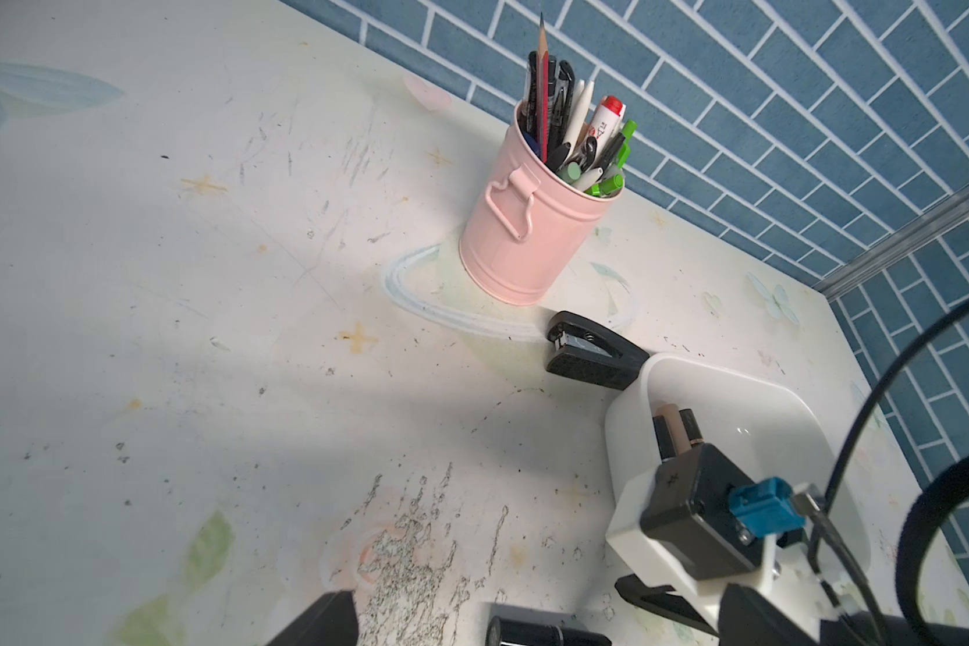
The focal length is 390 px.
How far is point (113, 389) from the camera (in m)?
0.191
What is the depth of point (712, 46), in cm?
45.3
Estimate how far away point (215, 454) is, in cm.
20.0
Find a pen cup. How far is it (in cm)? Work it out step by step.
Pixel: (531, 222)
Endpoints: (485, 186), (574, 251)
Span in pixels = √((574 - 485)² + (251 - 186)²) = 110 px
Physical span ≈ 8.0 cm
Depth = focal length × physical span / span in pixels = 390 × 8.0 / 110 = 28.4 cm
